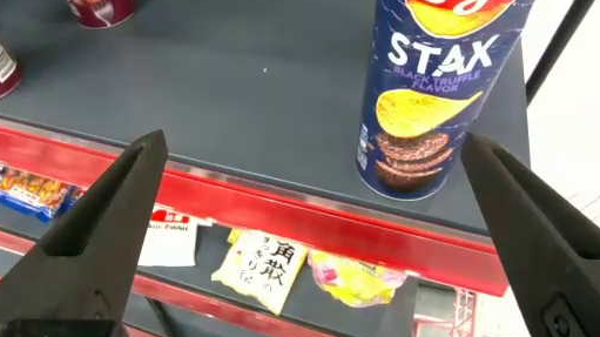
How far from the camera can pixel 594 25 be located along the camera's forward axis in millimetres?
589

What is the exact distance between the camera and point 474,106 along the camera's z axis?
0.647ft

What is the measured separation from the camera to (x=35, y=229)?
28.01 inches

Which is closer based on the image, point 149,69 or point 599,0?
point 149,69

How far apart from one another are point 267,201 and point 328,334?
1.351ft

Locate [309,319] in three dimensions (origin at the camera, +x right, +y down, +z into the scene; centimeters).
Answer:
(1.3, 24.0, 61.9)

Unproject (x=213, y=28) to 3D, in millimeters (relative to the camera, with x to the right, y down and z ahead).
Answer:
(-92, -147, 395)

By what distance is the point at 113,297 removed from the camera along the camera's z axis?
84 millimetres

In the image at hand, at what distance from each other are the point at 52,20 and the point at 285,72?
0.288 metres

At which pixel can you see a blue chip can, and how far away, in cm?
[443,65], 17.2 cm

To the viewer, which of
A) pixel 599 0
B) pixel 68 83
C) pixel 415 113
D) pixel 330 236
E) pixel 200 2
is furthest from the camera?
pixel 599 0

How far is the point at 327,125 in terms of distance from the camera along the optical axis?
0.308 metres

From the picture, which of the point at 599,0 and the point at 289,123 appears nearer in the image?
the point at 289,123

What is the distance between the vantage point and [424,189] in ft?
0.836

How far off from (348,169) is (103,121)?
20.7 centimetres

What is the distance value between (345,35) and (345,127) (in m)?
0.125

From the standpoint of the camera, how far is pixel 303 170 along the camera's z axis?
0.281 meters

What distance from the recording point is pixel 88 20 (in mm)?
390
